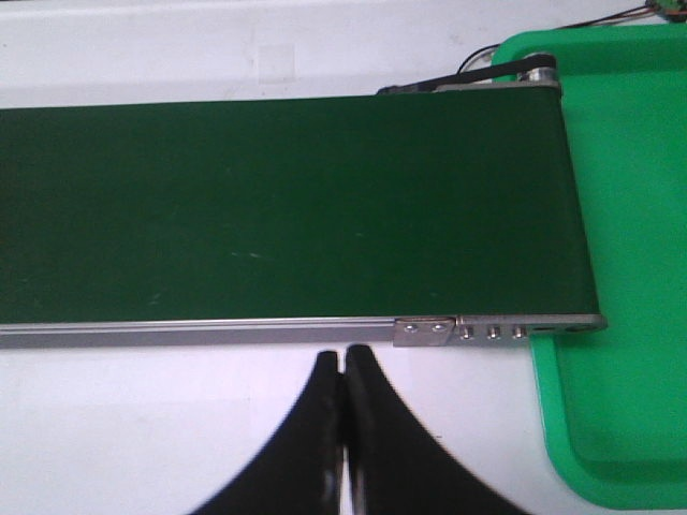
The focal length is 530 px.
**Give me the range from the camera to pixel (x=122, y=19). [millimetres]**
473 mm

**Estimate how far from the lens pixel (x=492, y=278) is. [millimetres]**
295 mm

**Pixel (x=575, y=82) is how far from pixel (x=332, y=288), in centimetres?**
27 cm

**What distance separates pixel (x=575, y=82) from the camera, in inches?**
16 in

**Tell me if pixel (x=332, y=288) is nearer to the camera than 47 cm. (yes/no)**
yes

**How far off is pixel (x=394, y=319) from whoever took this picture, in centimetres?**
29 cm

